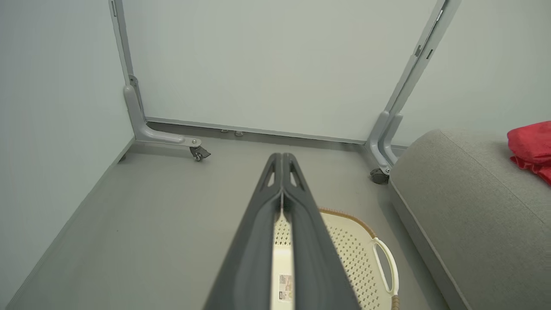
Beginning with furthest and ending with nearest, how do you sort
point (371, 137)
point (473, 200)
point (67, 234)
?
point (371, 137) > point (67, 234) > point (473, 200)

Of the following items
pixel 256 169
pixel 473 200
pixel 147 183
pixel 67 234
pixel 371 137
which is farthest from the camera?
pixel 371 137

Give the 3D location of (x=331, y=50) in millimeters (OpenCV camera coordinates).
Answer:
(191, -332, 711)

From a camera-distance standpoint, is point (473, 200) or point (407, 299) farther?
point (407, 299)

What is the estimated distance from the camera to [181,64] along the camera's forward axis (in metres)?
0.693

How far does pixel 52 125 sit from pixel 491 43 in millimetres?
1311

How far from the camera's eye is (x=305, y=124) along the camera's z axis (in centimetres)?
87.8

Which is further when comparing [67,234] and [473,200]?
[67,234]

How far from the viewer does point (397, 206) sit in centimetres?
66.6

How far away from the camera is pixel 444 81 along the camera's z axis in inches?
31.78

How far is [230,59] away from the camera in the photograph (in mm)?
698

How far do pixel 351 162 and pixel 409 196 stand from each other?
1.129 ft

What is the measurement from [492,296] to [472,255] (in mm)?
76

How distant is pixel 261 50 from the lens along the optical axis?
69.1 cm

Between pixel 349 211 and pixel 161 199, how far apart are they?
1.968ft

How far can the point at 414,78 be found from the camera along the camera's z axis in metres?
0.795

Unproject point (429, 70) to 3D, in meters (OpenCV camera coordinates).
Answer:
(0.582, -0.295, 0.777)

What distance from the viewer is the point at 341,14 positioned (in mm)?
646

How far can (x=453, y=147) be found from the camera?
52.6 centimetres

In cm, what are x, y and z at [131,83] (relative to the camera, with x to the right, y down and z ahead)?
(-49.1, -22.3, 70.7)

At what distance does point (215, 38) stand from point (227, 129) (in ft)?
1.106

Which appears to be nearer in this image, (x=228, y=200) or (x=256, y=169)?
(x=228, y=200)

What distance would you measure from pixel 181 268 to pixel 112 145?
1.252 ft
